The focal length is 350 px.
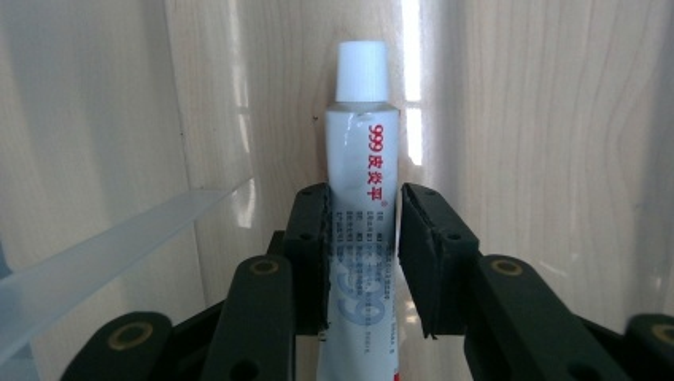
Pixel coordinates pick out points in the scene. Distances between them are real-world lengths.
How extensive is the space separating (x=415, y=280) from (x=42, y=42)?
0.14m

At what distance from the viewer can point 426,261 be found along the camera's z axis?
80 mm

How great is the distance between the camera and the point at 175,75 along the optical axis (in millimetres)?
112

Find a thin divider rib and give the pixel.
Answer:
(104, 246)

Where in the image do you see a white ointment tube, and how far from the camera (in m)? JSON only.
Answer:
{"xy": [361, 151], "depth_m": 0.088}

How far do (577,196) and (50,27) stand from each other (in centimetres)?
18.6

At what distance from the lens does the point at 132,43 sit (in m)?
0.11

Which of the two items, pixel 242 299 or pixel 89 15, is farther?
pixel 89 15

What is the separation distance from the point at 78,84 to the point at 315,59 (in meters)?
0.08

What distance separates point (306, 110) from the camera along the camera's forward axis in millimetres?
115

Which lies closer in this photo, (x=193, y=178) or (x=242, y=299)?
(x=242, y=299)

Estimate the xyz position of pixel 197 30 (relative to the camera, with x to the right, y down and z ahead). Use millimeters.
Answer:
(-44, -51, 109)

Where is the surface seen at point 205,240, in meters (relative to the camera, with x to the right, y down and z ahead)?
(-0.047, 0.018, 0.126)

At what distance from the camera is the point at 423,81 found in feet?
0.37

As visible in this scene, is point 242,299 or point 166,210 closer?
point 242,299

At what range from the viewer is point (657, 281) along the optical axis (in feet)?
0.43

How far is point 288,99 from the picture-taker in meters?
0.11

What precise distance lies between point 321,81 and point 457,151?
0.05 metres

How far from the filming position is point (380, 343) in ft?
0.32
